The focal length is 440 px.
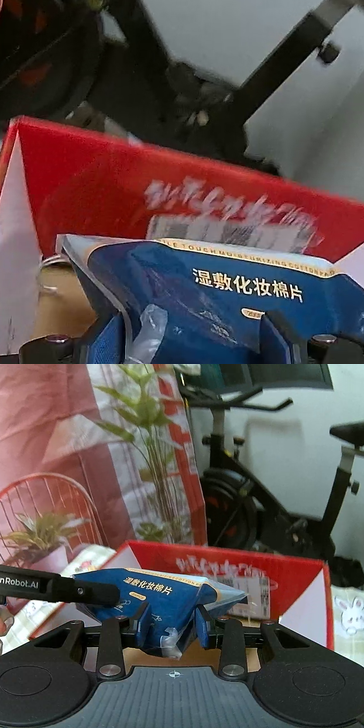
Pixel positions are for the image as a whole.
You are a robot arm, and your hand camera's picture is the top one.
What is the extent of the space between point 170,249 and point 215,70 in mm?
1121

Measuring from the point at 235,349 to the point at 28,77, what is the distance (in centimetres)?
100.1

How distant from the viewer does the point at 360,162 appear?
1.019 metres

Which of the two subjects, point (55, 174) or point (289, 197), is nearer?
point (55, 174)

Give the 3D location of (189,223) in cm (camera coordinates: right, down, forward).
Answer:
(0.5, 2.9, 31.0)

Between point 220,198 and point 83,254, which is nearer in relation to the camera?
point 83,254

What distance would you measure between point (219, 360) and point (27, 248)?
0.557 feet

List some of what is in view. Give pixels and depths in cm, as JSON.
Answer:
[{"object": "exercise bike", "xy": [140, 42], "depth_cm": 93.4}, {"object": "open red cardboard box", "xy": [11, 230], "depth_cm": 22.7}]

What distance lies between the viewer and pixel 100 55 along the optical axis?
97.4cm

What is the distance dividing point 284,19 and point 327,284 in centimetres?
107.6

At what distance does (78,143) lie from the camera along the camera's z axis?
25.6cm

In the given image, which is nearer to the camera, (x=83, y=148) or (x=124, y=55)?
(x=83, y=148)

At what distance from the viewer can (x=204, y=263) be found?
0.176 metres

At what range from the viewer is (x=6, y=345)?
0.634 ft

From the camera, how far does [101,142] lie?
25.9 cm

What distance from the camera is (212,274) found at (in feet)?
0.566

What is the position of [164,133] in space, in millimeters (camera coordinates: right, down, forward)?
(-44, -118, 1063)

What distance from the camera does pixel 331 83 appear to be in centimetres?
121.1
